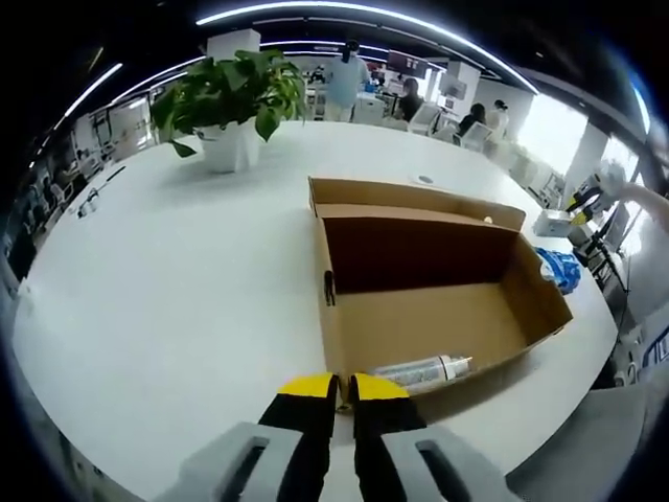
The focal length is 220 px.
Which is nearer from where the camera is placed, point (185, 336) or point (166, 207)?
point (185, 336)

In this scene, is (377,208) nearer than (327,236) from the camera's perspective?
No

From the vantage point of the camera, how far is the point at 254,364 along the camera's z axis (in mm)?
187

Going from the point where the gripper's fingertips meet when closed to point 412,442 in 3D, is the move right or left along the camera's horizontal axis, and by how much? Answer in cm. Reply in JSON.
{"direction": "right", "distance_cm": 2.3}

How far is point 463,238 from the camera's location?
0.792 feet

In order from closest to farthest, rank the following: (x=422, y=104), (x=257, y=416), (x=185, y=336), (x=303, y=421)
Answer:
(x=303, y=421), (x=257, y=416), (x=185, y=336), (x=422, y=104)

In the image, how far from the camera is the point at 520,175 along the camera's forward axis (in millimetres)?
3045

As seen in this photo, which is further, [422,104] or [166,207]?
[422,104]

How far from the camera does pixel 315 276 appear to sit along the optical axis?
0.870 ft

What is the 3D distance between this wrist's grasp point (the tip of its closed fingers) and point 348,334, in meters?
0.10

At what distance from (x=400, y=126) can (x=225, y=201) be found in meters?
2.49

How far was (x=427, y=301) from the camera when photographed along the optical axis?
10.08 inches

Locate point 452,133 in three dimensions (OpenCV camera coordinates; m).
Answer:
(1.502, -1.943, 2.366)

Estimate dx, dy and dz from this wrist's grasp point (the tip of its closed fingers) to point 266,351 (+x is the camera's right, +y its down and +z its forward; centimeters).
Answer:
(-7.5, 2.8, 7.3)

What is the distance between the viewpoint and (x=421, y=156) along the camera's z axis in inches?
25.23

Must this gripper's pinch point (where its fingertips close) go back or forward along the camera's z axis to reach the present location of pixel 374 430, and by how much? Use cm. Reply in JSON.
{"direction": "back", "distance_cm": 6.5}

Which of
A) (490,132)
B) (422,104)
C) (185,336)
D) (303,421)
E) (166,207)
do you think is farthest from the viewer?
(490,132)

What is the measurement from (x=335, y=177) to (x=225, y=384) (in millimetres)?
423

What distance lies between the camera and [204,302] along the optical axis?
21.9cm

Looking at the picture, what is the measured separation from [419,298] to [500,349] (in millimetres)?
133

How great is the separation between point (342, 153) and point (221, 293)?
496 millimetres

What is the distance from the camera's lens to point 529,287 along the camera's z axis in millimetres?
232

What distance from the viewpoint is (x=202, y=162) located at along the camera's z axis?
466 mm

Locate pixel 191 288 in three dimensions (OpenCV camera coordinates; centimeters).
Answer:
(-19.2, 2.0, 22.9)

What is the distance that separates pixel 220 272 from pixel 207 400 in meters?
0.16

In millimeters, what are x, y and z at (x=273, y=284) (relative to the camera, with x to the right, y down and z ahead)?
(-84, 15, 249)

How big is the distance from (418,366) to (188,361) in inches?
8.95
